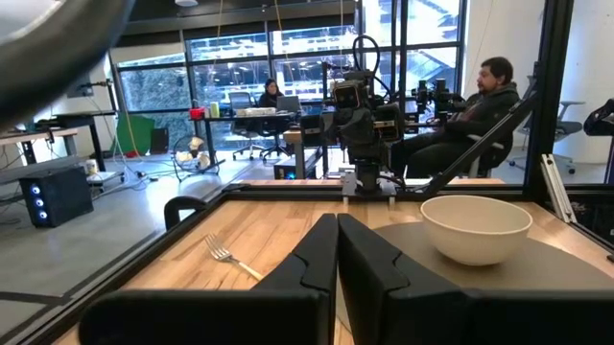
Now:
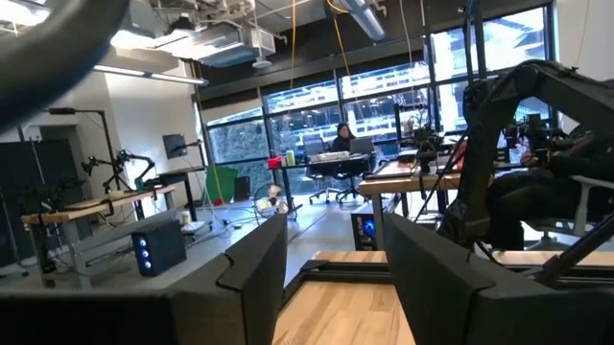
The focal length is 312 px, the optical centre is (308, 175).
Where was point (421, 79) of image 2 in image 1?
[350, 46]
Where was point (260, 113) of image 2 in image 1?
[182, 59]
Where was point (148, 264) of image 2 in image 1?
[43, 215]
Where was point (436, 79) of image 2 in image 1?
[364, 46]
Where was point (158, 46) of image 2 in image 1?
out of view
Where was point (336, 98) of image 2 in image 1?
[265, 52]
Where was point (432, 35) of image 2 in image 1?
[363, 1]
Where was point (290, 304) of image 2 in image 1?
[210, 216]
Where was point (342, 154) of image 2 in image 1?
[268, 110]
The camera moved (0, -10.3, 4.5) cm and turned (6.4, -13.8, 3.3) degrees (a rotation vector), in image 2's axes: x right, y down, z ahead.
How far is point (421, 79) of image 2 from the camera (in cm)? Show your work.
Same point in image 1: (350, 46)
Lens distortion: small
With the camera's turn undone = (350, 46) rotated by (-6.4, 13.8, -3.3) degrees = (420, 75)
Disparity in y = 75 − 79 = -4 px, too small to triangulate
Depth ≈ 444.8 cm
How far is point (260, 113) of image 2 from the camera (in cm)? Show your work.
Same point in image 1: (182, 59)
Lens distortion: small
With the camera's turn undone = (182, 59) rotated by (-6.4, 13.8, -3.3) degrees = (261, 108)
Disparity in y = 108 − 113 = -5 px, too small to triangulate
Depth ≈ 531.8 cm
